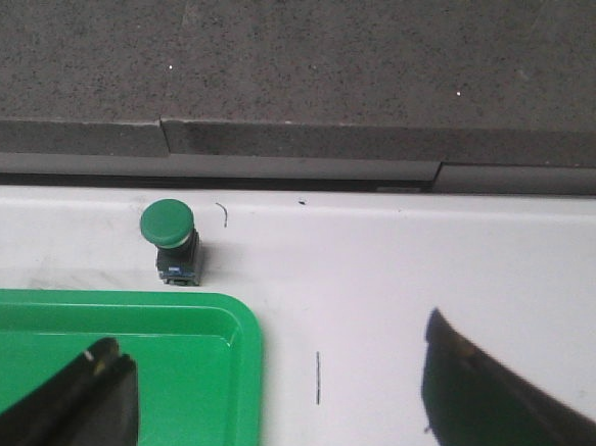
Fingertips to the green tray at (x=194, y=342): how far?
Answer:
27.7 centimeters
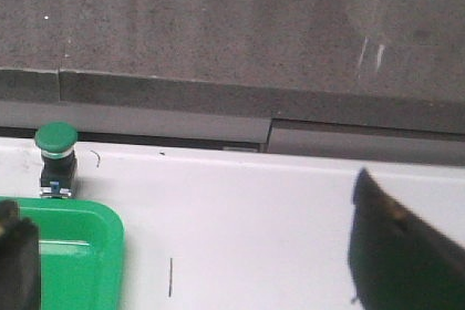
Fingertips to the green button: how far?
Answer:
39.1 centimeters
